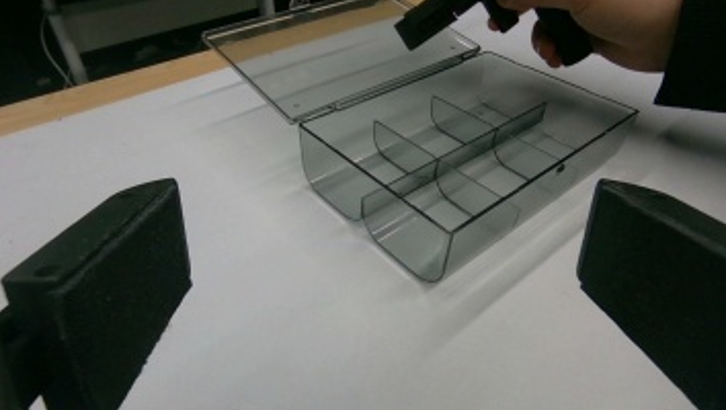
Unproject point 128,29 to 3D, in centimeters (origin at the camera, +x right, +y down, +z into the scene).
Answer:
(-84.0, -62.6, 158.0)

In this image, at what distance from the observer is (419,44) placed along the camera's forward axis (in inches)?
13.01

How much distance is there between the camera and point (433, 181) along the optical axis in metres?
0.283

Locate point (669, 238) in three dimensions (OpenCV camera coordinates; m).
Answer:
(0.050, 0.006, 0.074)

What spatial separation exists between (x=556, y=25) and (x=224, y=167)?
0.268 metres

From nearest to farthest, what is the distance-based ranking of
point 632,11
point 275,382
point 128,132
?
point 275,382 < point 632,11 < point 128,132

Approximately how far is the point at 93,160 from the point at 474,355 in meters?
0.287

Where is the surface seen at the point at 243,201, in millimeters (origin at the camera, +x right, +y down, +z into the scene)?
(-77, -2, 284)

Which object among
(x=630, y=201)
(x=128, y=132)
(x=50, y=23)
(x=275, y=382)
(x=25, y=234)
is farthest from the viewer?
(x=50, y=23)

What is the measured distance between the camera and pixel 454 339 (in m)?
0.212

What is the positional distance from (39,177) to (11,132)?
118mm

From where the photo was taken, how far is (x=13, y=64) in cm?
145.8

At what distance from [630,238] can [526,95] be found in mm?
290

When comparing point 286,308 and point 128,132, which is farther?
point 128,132

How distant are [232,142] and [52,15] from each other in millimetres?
1459

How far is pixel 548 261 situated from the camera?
0.824 ft

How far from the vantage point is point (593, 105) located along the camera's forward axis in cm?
30.9

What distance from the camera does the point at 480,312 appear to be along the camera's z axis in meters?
0.224

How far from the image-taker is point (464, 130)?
13.09 inches

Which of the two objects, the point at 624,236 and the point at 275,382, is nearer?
the point at 624,236

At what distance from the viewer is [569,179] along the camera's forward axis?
0.282 metres

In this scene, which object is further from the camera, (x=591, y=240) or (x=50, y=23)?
(x=50, y=23)

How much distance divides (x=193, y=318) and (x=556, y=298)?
0.185m
